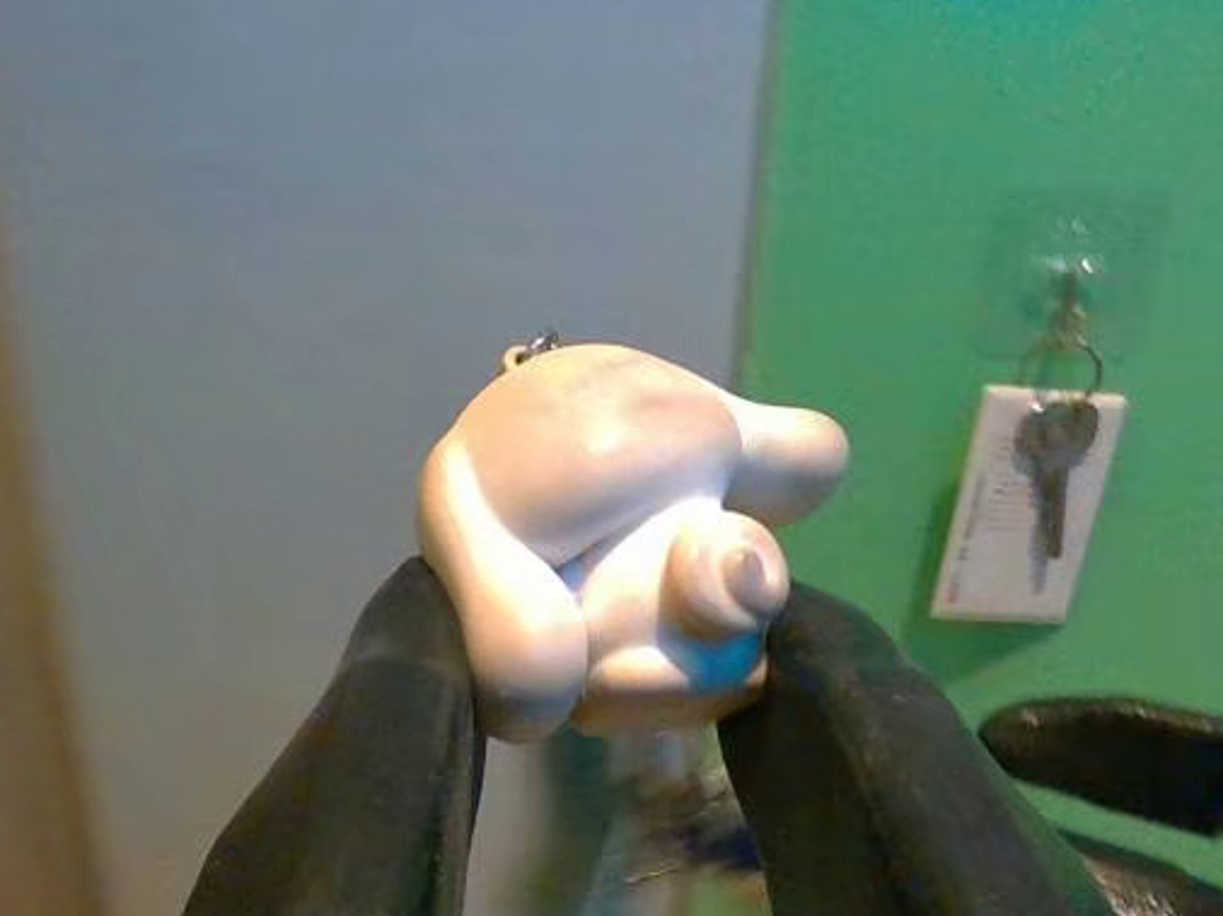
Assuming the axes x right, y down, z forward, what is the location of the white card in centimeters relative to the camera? (16.1, 0.9, 35.2)
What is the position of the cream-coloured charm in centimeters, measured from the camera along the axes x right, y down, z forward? (0.5, -0.5, 8.6)
